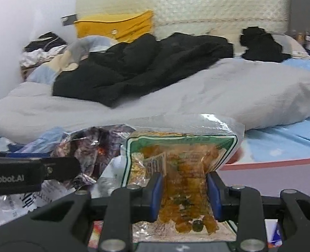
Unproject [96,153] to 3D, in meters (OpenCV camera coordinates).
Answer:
(-0.051, 0.023, 0.200)

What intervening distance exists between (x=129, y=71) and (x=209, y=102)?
34.7cm

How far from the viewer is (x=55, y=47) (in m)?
1.847

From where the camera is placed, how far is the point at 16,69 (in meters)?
1.702

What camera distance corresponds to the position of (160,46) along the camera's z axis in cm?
97.1

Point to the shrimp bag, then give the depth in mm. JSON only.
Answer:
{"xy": [93, 146], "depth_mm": 203}

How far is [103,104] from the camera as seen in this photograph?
806 millimetres

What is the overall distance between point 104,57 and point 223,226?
895mm

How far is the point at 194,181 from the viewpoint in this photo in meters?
0.138

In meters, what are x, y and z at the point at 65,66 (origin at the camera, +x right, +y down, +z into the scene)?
(-0.576, -0.373, 1.408)

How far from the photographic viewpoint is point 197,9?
1.713 metres

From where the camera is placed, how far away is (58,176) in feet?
0.511

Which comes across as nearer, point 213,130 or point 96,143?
point 213,130

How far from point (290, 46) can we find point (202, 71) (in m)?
0.932

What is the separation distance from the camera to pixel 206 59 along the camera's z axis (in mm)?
900

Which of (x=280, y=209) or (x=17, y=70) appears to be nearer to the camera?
(x=280, y=209)

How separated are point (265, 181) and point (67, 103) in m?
0.710

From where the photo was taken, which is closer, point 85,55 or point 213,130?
point 213,130
